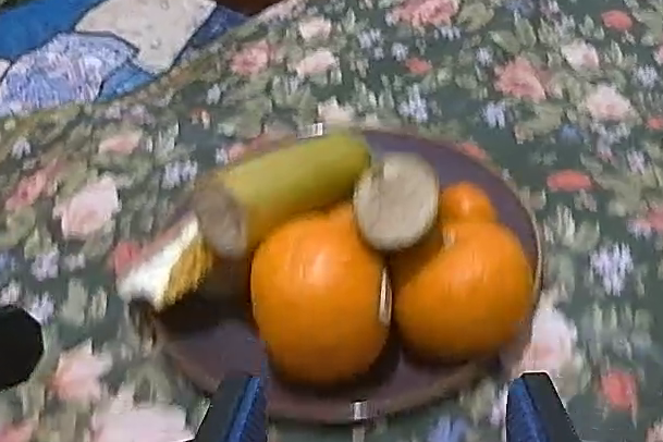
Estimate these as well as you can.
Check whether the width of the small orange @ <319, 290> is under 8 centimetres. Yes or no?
yes
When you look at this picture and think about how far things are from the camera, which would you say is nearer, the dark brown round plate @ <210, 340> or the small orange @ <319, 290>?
the small orange
